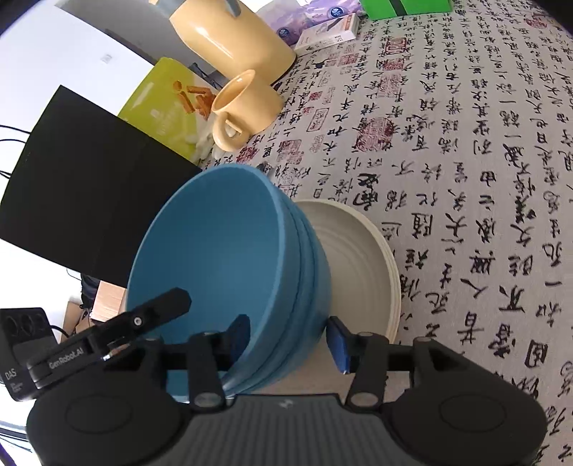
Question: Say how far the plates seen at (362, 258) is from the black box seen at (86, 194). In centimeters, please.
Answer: roughly 39.9 cm

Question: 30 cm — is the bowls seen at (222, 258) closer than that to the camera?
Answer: yep

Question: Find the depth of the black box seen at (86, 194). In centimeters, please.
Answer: roughly 31.7 cm

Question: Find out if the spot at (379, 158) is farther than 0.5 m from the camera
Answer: nope

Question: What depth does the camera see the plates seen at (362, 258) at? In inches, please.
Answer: roughly 8.4 in

